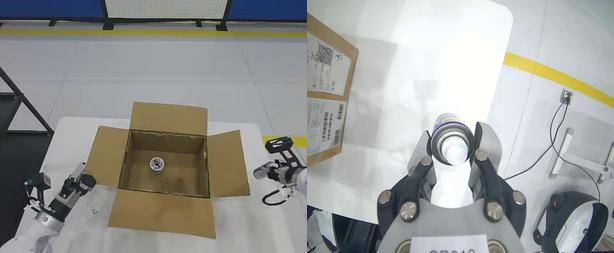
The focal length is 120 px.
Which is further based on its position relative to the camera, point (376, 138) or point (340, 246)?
point (340, 246)

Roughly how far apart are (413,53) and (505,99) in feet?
2.617

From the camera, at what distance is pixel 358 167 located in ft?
0.899

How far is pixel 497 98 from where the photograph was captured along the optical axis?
872 millimetres

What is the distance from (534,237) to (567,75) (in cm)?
150.9

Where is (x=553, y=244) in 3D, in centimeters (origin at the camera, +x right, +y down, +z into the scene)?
(81.1, 94.0, 88.1)

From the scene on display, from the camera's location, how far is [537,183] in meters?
0.992

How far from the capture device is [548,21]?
84.4 cm

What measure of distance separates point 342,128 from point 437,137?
0.278 meters

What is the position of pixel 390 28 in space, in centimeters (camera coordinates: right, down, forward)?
(-13.8, -21.8, 22.4)

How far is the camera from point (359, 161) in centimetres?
27.2

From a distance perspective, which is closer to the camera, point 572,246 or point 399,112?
point 399,112

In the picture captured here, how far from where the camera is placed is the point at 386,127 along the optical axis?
26.3cm

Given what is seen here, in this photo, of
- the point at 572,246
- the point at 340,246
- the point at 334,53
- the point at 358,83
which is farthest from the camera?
the point at 572,246

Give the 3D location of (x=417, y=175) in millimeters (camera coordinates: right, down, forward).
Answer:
(-27, 31, 82)

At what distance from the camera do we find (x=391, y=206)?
0.220 feet

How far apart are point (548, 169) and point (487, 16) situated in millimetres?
1214

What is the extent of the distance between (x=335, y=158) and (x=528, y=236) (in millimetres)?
1567

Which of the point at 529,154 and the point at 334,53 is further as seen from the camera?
the point at 529,154

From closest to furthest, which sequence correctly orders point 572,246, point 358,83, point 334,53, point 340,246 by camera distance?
point 334,53, point 358,83, point 340,246, point 572,246

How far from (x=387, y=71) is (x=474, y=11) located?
23.0cm

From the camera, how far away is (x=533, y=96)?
2.965ft

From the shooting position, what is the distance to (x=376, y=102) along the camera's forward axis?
251 mm
